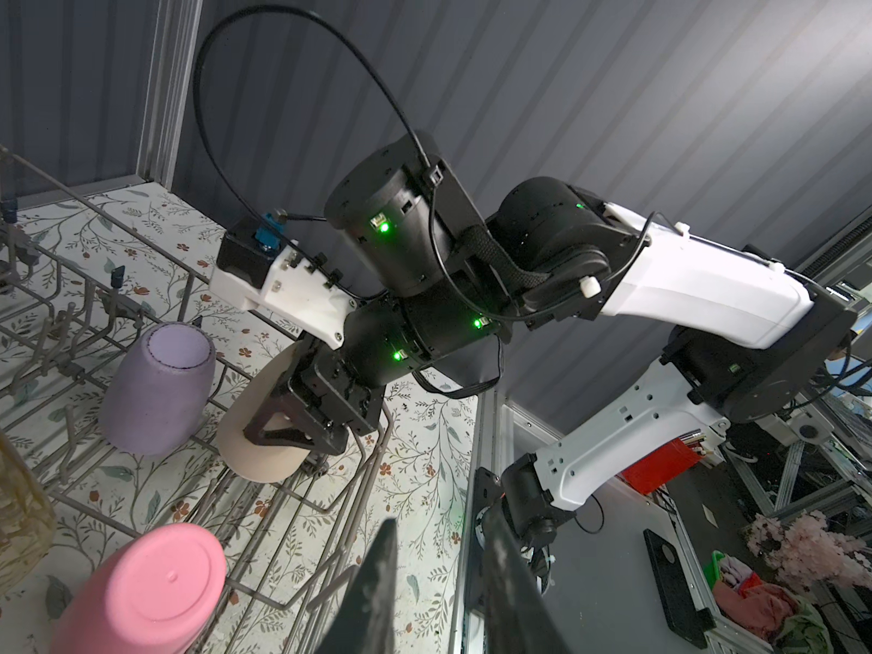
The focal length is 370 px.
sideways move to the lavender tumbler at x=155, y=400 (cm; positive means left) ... 23.3
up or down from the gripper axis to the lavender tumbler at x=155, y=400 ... down
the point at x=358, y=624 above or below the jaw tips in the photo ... below
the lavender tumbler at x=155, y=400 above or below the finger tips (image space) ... above
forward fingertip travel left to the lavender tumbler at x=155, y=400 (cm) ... 17.9
